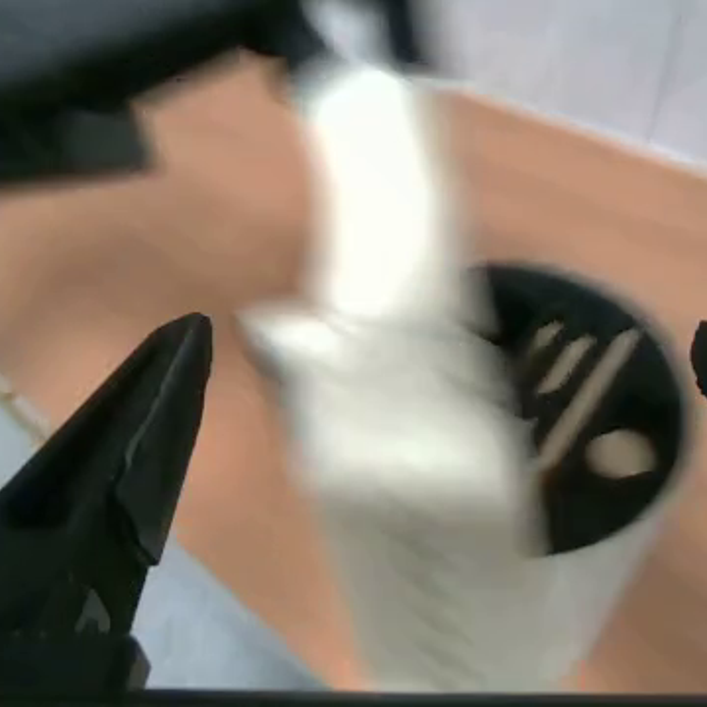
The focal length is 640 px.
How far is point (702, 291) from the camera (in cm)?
54.7
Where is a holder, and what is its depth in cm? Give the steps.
Pixel: (590, 425)
Edge pixels: (535, 468), (686, 444)
Size in pixels = √((686 - 535)² + (468 - 444)²) = 153 px
True size ≈ 5.4 cm
Depth = focal length · true size / size in pixels = 640 · 5.4 / 153 = 22.6 cm
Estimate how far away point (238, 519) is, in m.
0.436
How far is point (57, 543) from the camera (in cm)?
6.9
